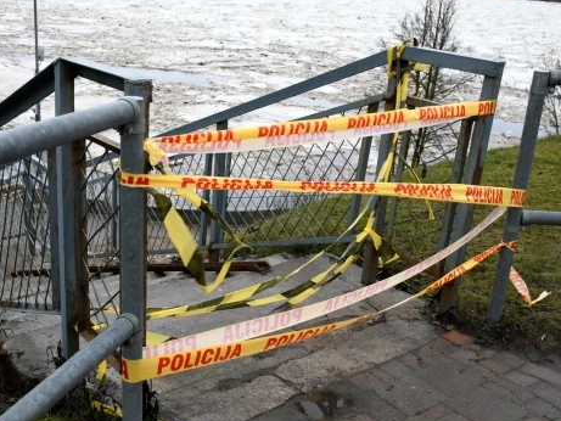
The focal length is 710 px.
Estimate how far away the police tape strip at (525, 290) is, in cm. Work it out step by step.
Edges: (510, 269), (547, 296)
Real size ~ 26.9 cm
Size in the image = sqrt((547 - 510)**2 + (296 - 269)**2) = 46 px
Distance from the camera = focal length * real size / size in the image = 710 * 26.9 / 46 = 415.2 cm
